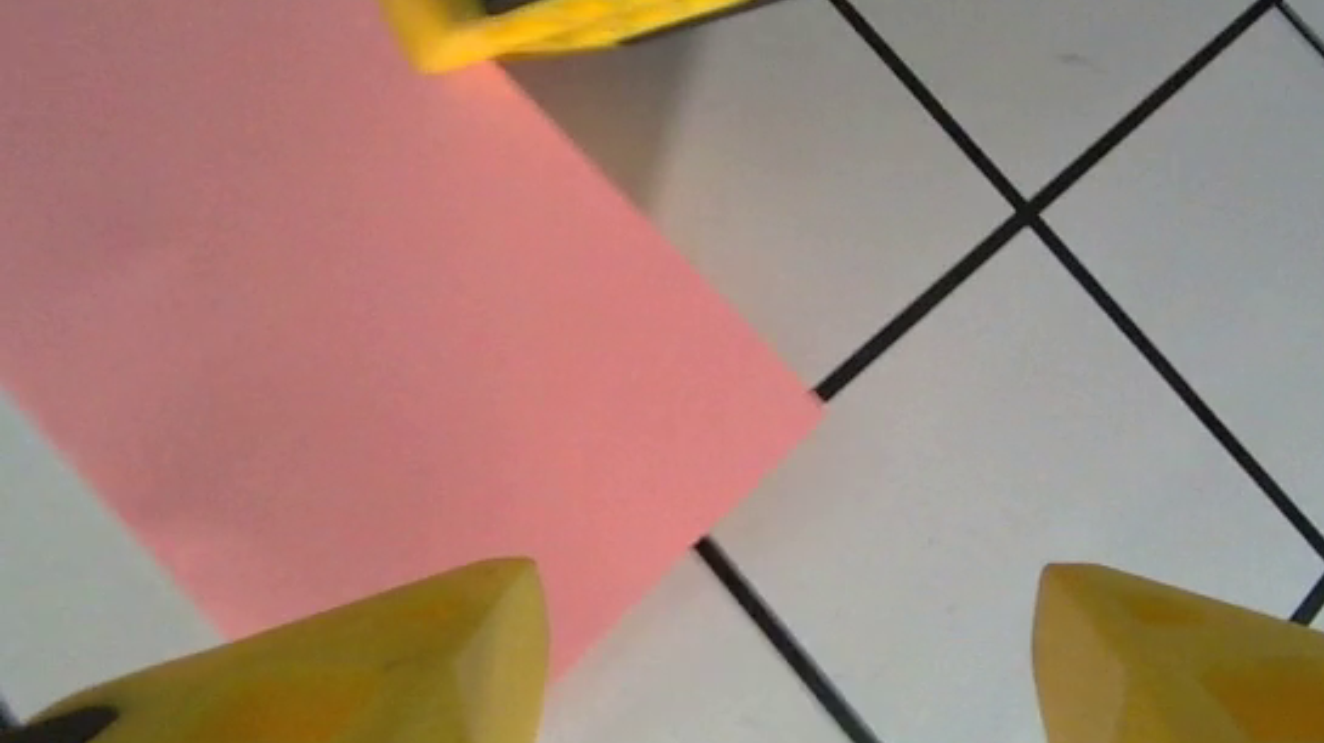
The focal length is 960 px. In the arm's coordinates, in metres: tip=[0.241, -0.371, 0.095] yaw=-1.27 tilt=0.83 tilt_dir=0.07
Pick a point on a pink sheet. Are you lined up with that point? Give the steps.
Pink sheet: at (317, 231)
Where the gripper would land if lowered straight down: (667, 606)
Offset right in the image ≈ -0.066 m
Offset up in the image ≈ 0.062 m
Image right, in the arm's axes = (cos(yaw), sin(yaw)) = (cos(-1.27), sin(-1.27)) = (0.296, -0.955)
Image up, in the arm's axes = (-sin(yaw), cos(yaw)) = (0.955, 0.296)
Move = offset right · image right + offset up · image up = -0.066 · (0.296, -0.955) + 0.062 · (0.955, 0.296) = (0.040, 0.081) m
Goal = tip + move = (0.241, -0.371) + (0.040, 0.081) = (0.281, -0.290) m
Length of the move = √(0.040² + 0.081²) = 0.090 m
Lined up (within 0.02 m)? 0.090 ≥ 0.02, so no
